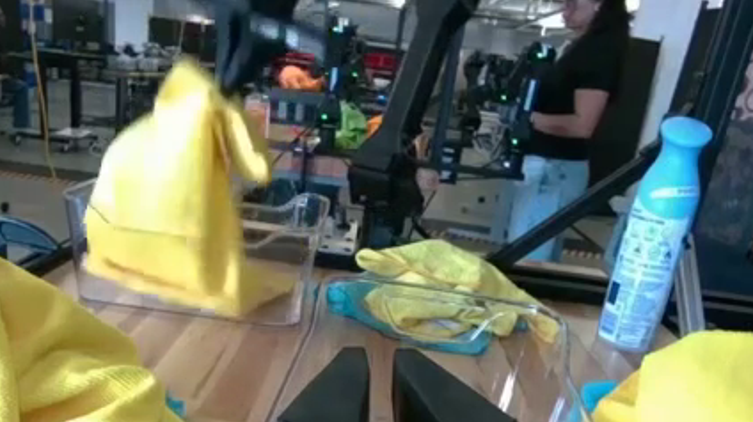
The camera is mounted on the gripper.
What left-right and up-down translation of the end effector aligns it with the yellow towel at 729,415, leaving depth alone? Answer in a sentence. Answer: The alignment correction needed for the yellow towel at 729,415 in the end effector's frame is 18.5 cm right and 10.5 cm down.
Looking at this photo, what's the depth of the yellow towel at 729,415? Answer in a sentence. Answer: The distance between the lens and the yellow towel at 729,415 is 28.2 cm.
